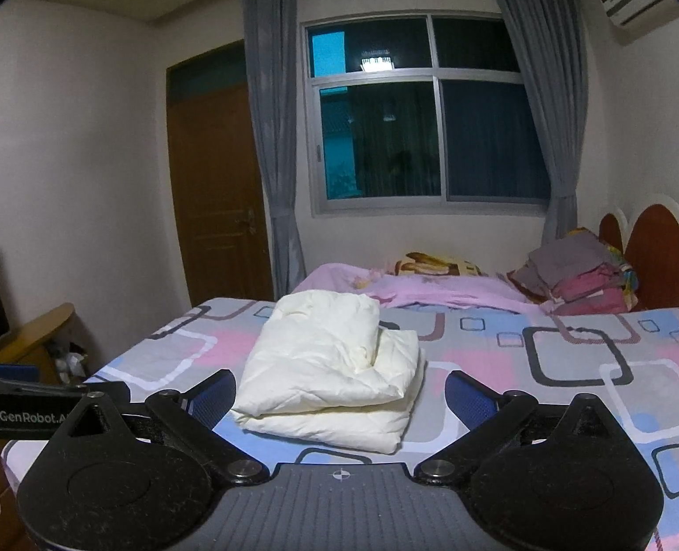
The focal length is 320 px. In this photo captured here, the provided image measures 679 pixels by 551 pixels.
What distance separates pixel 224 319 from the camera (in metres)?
0.882

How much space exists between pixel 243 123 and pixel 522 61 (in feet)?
6.476

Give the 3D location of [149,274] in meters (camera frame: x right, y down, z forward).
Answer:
(-1.503, -0.024, 2.313)

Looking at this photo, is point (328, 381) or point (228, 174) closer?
point (328, 381)

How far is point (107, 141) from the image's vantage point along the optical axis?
1776mm

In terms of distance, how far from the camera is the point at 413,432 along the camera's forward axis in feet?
1.404

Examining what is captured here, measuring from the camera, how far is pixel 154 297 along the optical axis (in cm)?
236.1

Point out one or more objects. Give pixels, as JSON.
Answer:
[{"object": "red headboard", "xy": [654, 253]}]

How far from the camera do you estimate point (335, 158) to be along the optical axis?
85.74 inches

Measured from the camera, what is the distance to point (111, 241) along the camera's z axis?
1915 mm

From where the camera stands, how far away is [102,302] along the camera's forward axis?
1.839m

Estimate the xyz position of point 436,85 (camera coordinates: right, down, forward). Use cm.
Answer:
(63.9, -127.0, 186.0)

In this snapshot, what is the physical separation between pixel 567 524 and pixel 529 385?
0.566 metres

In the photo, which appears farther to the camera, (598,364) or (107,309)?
(107,309)

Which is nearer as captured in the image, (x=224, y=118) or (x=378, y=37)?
(x=378, y=37)

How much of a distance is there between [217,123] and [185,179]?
521mm

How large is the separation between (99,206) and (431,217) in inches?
88.65

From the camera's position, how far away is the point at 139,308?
218.9 cm
